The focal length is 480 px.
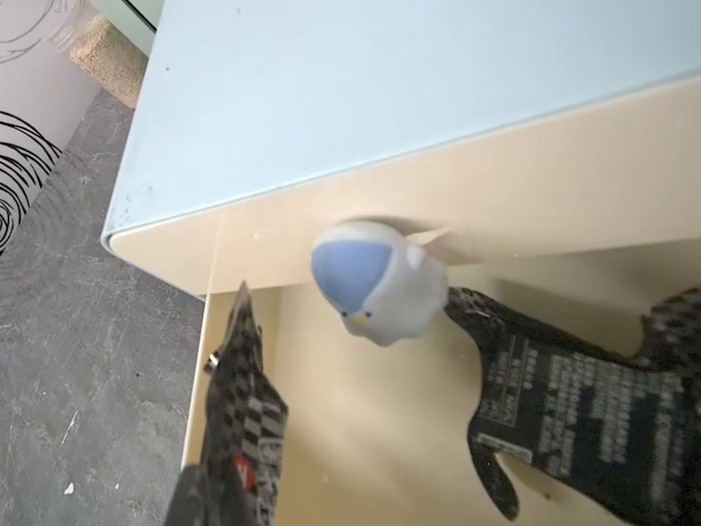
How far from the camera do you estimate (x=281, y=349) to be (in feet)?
0.72

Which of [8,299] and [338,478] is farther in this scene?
[8,299]

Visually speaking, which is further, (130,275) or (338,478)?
(130,275)

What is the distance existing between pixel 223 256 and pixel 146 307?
10.09 inches

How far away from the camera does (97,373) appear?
1.195 ft

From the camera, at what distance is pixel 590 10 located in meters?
0.09

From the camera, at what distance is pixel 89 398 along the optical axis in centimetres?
35.9

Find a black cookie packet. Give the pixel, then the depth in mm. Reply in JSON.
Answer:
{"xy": [241, 408], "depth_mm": 100}

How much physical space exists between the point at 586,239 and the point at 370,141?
2.17 inches

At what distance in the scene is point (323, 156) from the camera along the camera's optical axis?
105mm

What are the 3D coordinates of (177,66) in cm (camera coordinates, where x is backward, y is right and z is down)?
(-15.0, -5.8, -6.3)

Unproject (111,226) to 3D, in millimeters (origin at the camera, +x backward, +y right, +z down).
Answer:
(-137, -75, -10)

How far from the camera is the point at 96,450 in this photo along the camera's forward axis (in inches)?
13.17

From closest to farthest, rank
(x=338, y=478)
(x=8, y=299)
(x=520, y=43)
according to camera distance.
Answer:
1. (x=520, y=43)
2. (x=338, y=478)
3. (x=8, y=299)

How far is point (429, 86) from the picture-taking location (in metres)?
0.10

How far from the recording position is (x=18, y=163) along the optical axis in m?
0.57

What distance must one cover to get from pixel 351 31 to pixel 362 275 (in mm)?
54

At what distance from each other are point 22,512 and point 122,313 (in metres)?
0.17
